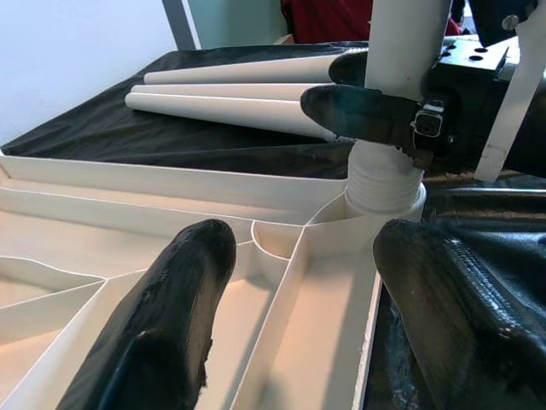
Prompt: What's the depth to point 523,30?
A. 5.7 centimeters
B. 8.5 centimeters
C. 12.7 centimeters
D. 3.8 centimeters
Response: C. 12.7 centimeters

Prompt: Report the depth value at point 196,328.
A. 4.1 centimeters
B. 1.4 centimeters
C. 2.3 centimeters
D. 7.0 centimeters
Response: D. 7.0 centimeters

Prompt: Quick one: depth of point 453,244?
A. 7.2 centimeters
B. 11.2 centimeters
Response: A. 7.2 centimeters

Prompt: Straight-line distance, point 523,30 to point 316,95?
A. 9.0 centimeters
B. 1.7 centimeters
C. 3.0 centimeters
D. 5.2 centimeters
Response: A. 9.0 centimeters

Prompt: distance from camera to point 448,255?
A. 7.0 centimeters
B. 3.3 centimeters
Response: A. 7.0 centimeters

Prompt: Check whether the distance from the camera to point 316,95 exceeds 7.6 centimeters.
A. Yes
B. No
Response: A. Yes

